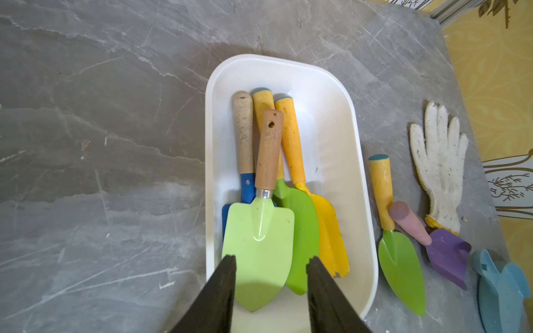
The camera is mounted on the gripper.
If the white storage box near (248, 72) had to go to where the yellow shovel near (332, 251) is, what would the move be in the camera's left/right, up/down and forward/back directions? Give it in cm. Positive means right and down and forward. [9.1, 18.1, 0.8]
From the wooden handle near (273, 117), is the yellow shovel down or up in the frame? down
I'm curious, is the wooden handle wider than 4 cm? no
